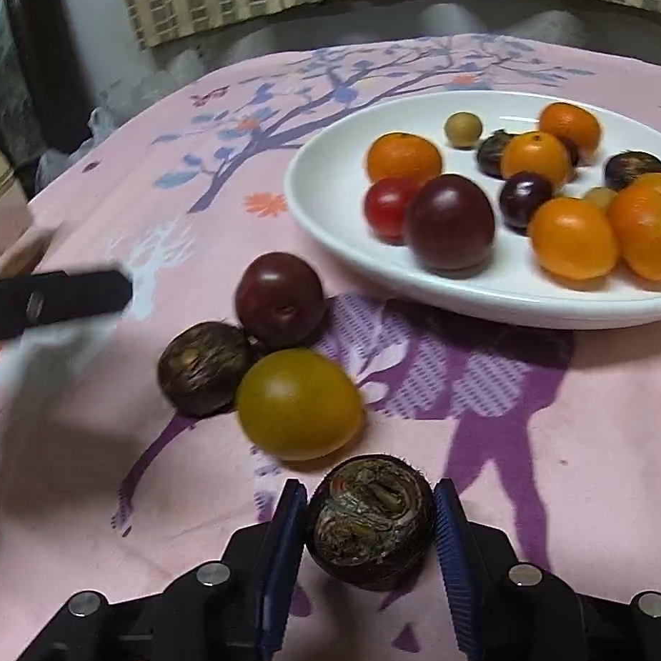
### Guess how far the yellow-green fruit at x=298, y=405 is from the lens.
Approximately 0.129 m.

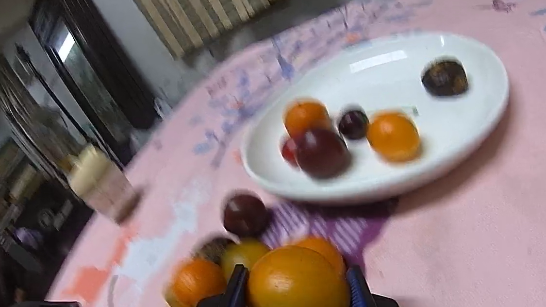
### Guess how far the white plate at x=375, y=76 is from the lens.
Approximately 0.317 m.

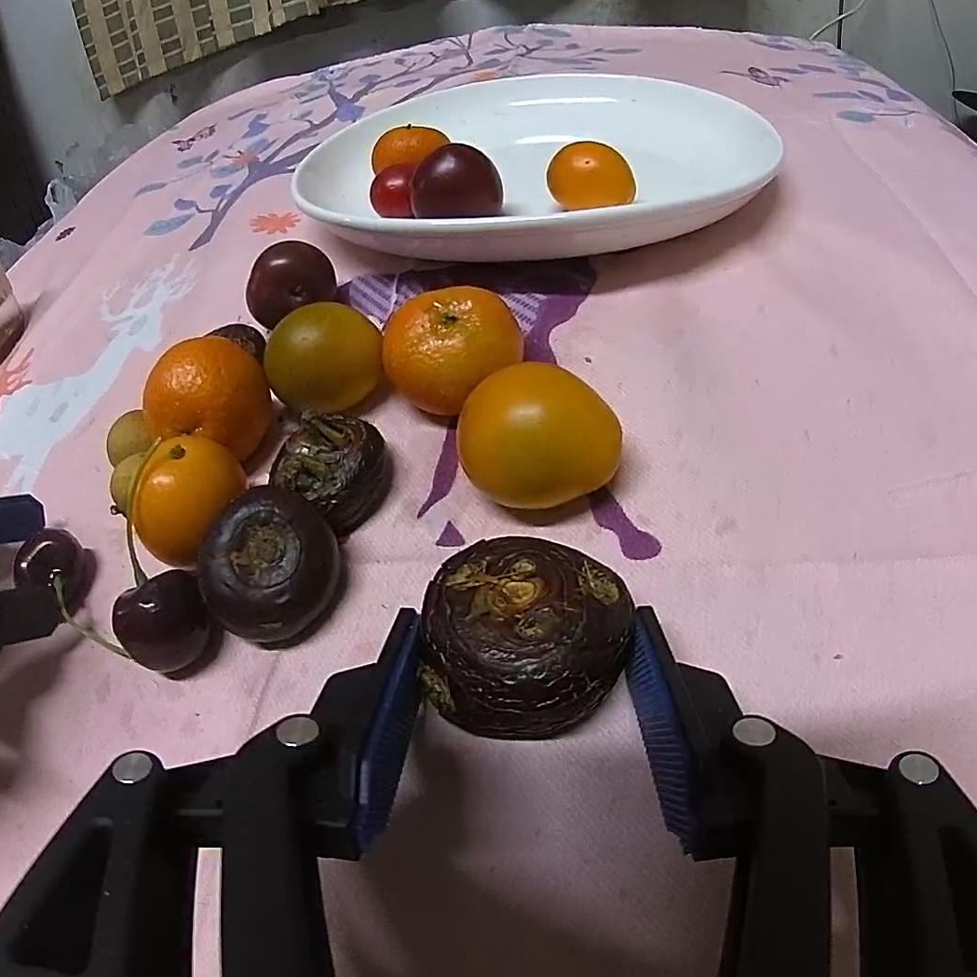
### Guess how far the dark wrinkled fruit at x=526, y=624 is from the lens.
Approximately 0.105 m.

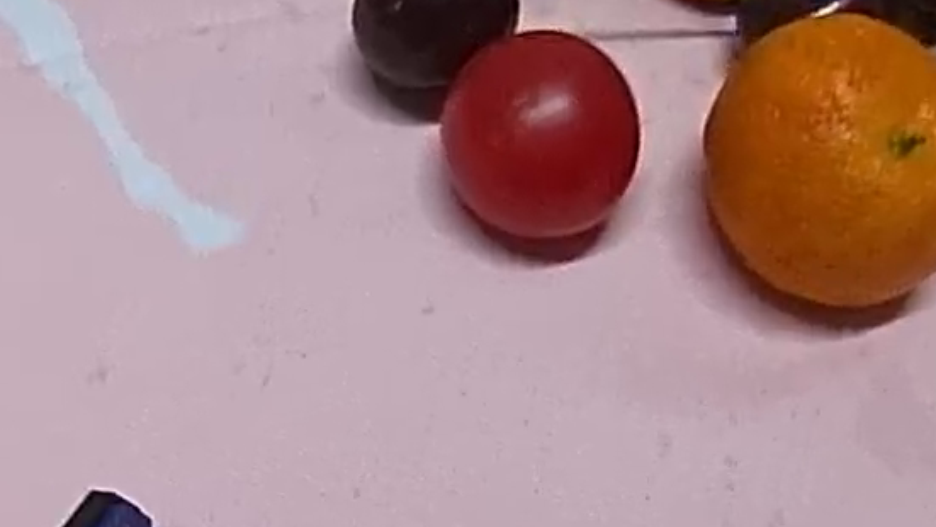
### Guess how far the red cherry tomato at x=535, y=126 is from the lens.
Approximately 0.147 m.

